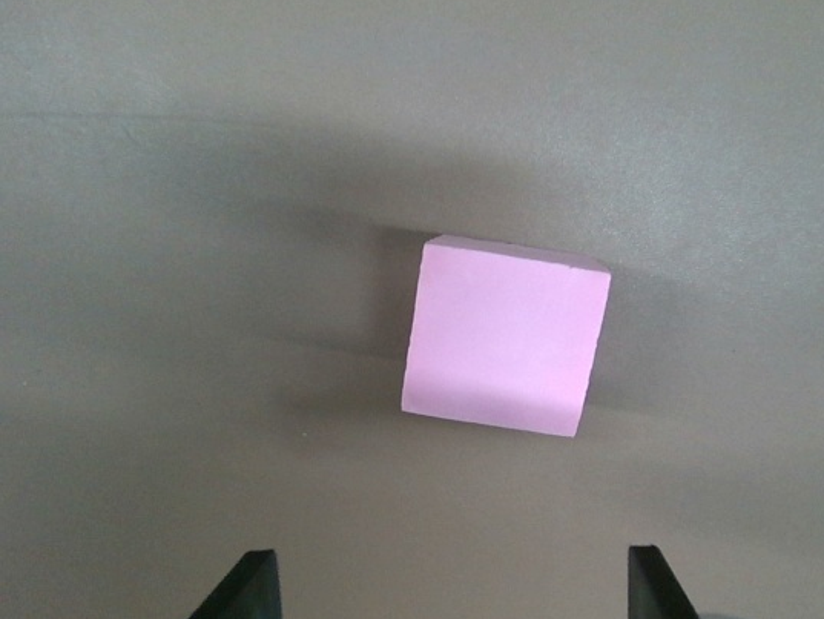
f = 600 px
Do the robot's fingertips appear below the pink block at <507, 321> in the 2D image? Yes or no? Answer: Yes.
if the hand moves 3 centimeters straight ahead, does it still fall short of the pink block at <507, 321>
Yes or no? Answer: Yes.
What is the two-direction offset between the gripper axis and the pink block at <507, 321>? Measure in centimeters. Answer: right by 1.5, then up by 6.1
